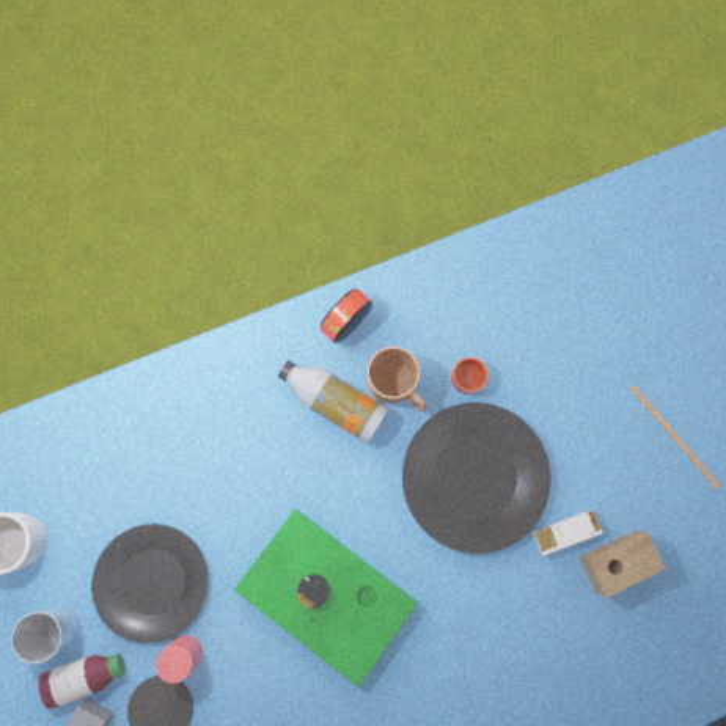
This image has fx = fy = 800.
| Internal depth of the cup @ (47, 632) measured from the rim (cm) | 9.4 |
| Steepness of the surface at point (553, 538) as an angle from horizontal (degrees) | 0 |
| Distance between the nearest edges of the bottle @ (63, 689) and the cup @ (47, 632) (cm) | 2.3 |
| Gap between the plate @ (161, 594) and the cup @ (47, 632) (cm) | 2.7 |
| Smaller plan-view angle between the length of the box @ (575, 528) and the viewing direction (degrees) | 68 |
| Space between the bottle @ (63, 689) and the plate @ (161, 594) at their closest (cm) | 1.9 |
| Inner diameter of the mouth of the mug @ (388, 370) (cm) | 6.8 |
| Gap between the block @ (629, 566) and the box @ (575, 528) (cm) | 1.9 |
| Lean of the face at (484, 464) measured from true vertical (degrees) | 90 |
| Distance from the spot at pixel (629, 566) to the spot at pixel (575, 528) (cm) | 8.9 |
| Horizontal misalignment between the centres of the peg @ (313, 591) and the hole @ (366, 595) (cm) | 7.5 |
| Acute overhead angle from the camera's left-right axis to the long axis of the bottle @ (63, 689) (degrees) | 18 |
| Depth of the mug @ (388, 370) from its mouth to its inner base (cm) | 8.5 |
